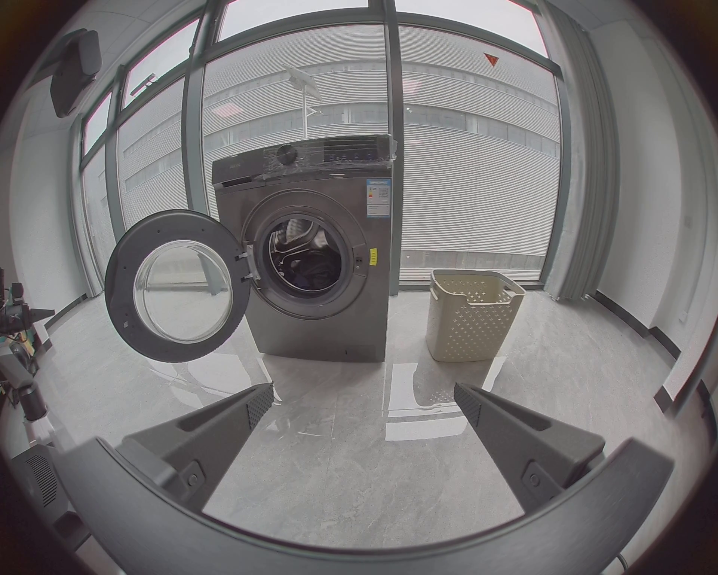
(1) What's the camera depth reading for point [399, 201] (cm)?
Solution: 109.8 cm.
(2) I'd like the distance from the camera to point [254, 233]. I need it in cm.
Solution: 59.1 cm.
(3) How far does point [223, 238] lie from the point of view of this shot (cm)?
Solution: 51.3 cm.
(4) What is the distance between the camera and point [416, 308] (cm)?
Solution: 121.3 cm.
